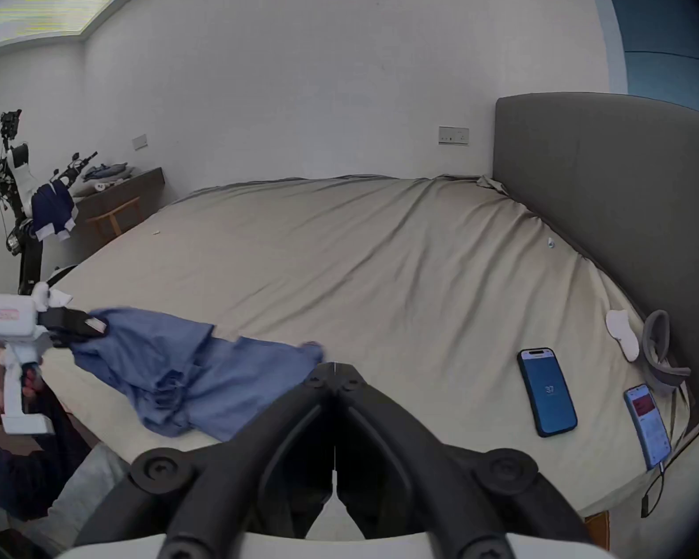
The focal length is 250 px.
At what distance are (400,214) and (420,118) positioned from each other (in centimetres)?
75.0

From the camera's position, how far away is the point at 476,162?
1254 millimetres

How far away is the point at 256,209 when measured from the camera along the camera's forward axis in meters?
1.001

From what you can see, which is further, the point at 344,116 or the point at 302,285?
the point at 344,116

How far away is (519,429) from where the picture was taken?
0.249m

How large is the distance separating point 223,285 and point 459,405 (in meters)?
0.539

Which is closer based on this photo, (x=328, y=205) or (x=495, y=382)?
(x=495, y=382)

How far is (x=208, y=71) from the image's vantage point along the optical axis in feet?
3.370

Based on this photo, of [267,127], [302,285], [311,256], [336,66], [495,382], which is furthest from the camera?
[267,127]

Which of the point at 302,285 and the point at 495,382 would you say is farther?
the point at 302,285

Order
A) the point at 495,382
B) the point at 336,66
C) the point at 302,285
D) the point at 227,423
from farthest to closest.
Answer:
the point at 336,66 → the point at 302,285 → the point at 495,382 → the point at 227,423

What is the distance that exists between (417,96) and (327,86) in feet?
1.619

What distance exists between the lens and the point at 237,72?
104.6cm

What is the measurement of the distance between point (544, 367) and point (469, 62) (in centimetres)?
147.5

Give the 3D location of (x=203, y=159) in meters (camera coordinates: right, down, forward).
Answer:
(-0.994, -0.808, 1.386)

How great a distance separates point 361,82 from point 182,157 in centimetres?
131.5

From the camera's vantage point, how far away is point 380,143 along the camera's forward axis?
4.156ft

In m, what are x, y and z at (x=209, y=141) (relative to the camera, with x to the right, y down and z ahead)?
(-0.916, -0.902, 1.309)

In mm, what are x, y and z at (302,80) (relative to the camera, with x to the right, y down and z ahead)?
(-247, -1096, 1081)

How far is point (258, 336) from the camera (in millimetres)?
416

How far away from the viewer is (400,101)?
111.6 centimetres

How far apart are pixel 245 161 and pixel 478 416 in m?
1.666

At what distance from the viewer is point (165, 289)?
1.756ft
